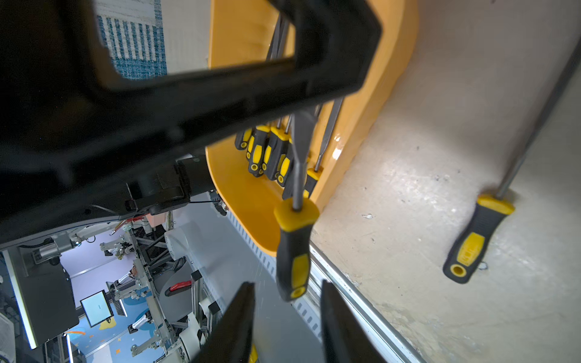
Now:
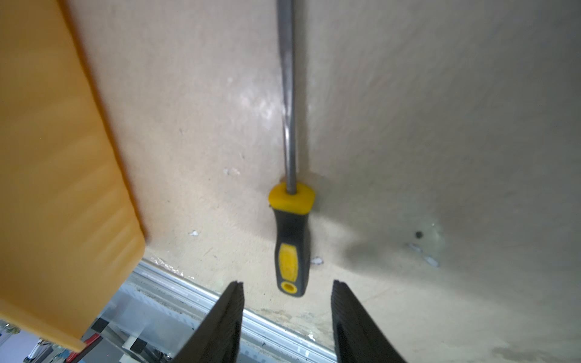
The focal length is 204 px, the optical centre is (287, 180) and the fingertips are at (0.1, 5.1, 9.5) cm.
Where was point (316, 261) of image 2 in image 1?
[480, 266]
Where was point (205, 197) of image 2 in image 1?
[403, 191]
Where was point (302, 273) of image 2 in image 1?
[476, 263]
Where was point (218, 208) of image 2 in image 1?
[408, 201]
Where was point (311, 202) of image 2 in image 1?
[510, 211]
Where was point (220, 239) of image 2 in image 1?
[390, 226]
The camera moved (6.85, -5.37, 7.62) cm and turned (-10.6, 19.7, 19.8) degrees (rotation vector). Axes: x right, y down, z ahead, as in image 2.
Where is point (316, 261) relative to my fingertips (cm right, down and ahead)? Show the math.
Same point in image 1: (480, 266)
Lens distortion: small
With the camera's turn undone = (480, 266) rotated by (10.6, -19.7, -19.8) degrees = (381, 169)
Disparity in y = 169 - 261 = -92 px
Pixels from centre = 169 - 180 = -11 px
Depth = (focal length * move down - pixels from centre * move ahead) / disparity = (204 * (-5.37) - (-11) * 7.62) / (-92) = (-1095.48 - (-83.82)) / (-92) = -1011.66 / (-92) = 11.0 cm
Right of the camera: about 1.6 cm
Down from the camera: about 4.2 cm
From the fingertips = (right, down, depth) - fingertips = (1.6, 4.2, 11.0) - (0.1, 5.1, 9.5) = (1.5, -0.9, 1.5) cm
Is that point where the fingertips would close? no
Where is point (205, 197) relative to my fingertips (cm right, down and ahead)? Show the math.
Same point in image 1: (403, 191)
Lens distortion: small
With the camera's turn undone = (403, 191) rotated by (10.6, -19.7, -19.8) degrees = (316, 129)
Disparity in x = 316 - 205 = 111 px
Pixels from centre = 316 - 287 = 29 px
Depth = (focal length * move right - pixels from centre * move ahead) / disparity = (204 * 6.85 - 29 * 7.62) / 111 = (1397.4 - 220.98) / 111 = 1176.42 / 111 = 10.6 cm
Right of the camera = (x - centre x) * depth / focal length = (205 - 287) * 10.6 / 204 = -4.3 cm
Down from the camera = (y - centre y) * depth / focal length = (197 - 180) * 10.6 / 204 = 0.9 cm
From the fingertips = (right, down, depth) - fingertips = (-4.3, 0.9, 10.6) - (0.1, 5.1, 9.5) = (-4.4, -4.2, 1.1) cm
Is that point where the fingertips would close? no
